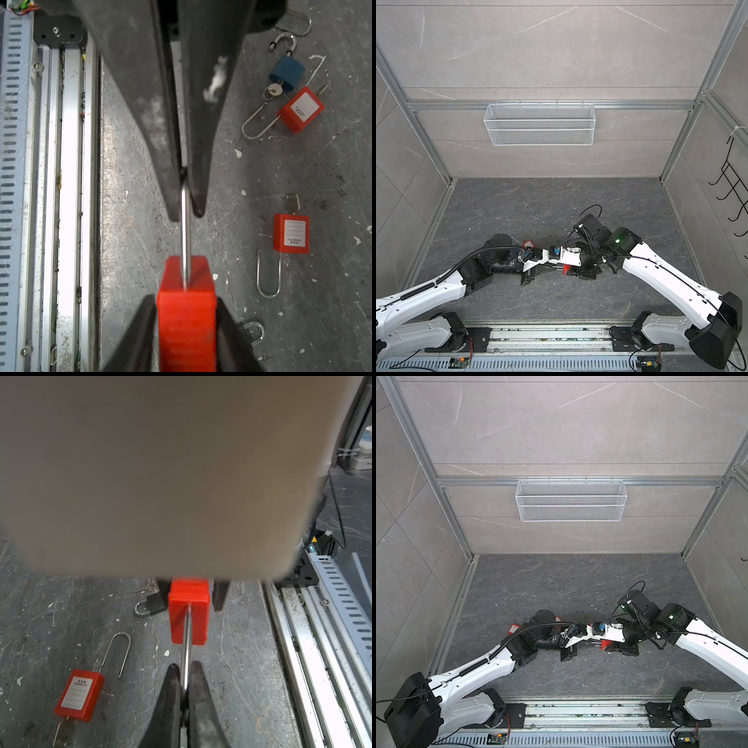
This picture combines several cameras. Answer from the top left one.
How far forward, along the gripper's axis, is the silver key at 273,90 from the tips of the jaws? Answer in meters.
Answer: 0.265 m
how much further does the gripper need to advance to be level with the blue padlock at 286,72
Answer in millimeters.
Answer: 267 mm
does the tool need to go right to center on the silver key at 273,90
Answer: yes
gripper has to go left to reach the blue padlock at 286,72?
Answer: no
